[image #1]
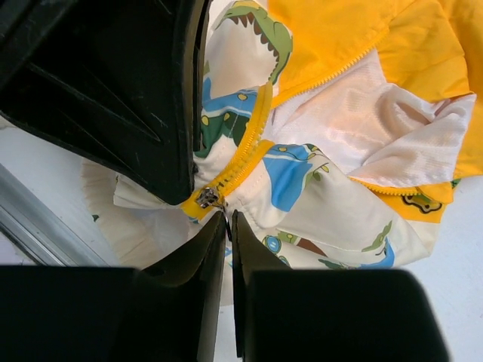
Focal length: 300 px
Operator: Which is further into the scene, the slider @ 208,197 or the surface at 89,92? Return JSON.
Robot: {"estimate": "slider @ 208,197"}
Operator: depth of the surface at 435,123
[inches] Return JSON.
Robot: {"estimate_in": 10.2}
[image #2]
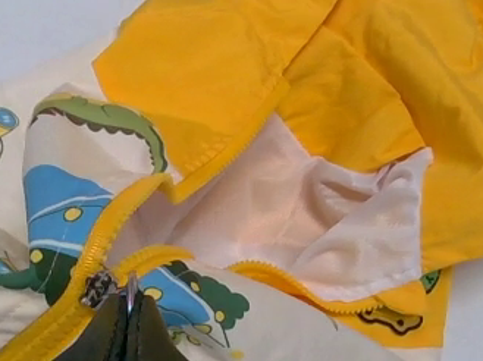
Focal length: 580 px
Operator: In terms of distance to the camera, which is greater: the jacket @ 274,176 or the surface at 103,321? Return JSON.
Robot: {"estimate": "jacket @ 274,176"}
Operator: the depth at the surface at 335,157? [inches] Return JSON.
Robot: {"estimate_in": 14.9}
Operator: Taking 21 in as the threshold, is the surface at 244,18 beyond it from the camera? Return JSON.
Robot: {"estimate": false}
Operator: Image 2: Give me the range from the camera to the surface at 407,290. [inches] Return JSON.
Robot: {"estimate_in": 13.2}
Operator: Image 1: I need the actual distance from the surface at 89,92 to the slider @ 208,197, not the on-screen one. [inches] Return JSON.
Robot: {"estimate_in": 2.7}
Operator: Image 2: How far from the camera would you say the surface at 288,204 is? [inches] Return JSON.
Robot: {"estimate_in": 15.2}
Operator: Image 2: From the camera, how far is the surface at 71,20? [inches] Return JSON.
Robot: {"estimate_in": 16.5}
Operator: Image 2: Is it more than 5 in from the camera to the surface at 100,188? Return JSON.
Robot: {"estimate": true}
